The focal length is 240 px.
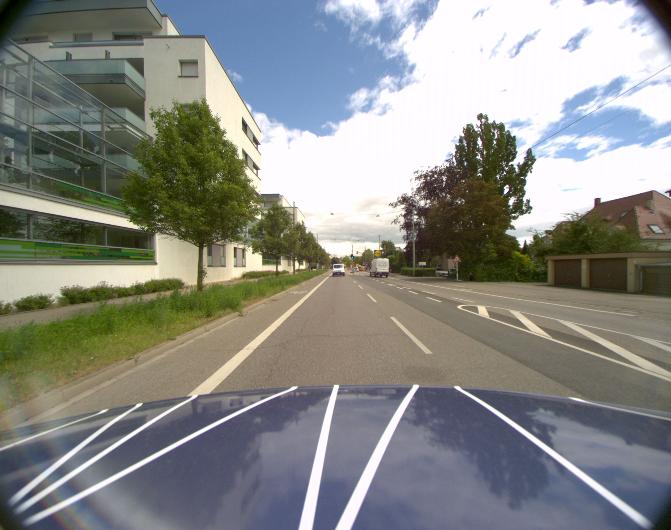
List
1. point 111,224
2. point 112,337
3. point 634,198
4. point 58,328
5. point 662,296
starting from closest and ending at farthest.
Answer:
1. point 112,337
2. point 58,328
3. point 111,224
4. point 662,296
5. point 634,198

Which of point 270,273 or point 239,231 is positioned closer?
point 239,231

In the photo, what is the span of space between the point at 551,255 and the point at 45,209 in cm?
3732

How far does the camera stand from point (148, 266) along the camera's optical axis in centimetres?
1499

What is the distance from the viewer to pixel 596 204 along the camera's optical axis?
1559 inches

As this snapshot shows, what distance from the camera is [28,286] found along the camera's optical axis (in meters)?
9.28

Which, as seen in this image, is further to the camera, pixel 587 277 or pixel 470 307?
pixel 587 277

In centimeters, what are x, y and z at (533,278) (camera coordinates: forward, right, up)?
(2335, 1952, -105)

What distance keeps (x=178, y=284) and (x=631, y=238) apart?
41364mm

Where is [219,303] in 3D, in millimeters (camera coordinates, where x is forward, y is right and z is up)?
(8110, -4020, -1223)

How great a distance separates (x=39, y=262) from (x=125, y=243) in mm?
8708

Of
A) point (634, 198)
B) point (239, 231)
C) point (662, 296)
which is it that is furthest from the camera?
point (634, 198)

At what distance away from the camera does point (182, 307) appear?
7.42 meters

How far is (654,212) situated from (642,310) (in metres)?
36.3

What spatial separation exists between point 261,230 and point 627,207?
168ft

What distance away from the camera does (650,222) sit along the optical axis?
2985 centimetres

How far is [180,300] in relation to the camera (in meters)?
7.60

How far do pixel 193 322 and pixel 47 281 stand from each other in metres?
8.81

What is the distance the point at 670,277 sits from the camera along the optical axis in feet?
47.8

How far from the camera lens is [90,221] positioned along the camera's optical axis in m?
11.6

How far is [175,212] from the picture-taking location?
6.93 meters

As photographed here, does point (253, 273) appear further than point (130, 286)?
Yes

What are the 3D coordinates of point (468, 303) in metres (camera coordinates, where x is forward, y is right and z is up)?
(11.91, 6.64, -1.80)
